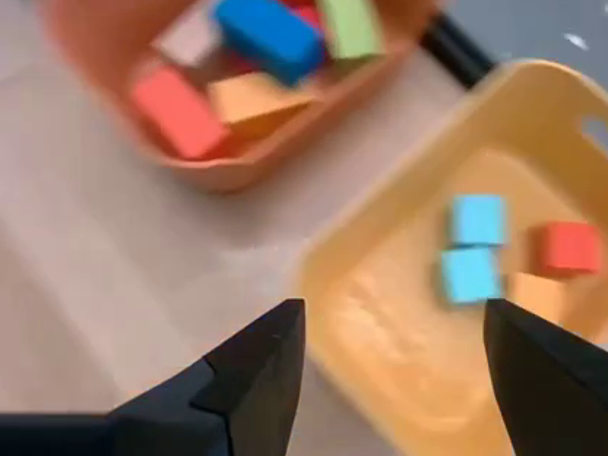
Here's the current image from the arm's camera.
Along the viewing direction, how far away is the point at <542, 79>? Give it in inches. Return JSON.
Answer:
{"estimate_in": 9.7}
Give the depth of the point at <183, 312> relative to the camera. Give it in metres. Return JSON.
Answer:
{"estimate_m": 0.294}
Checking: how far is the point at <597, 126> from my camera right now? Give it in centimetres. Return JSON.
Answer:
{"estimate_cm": 26.0}
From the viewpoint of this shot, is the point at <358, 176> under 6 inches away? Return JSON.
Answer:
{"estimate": false}
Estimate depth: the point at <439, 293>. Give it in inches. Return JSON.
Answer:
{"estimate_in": 11.3}
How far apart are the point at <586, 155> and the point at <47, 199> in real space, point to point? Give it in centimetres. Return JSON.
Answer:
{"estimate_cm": 33.3}
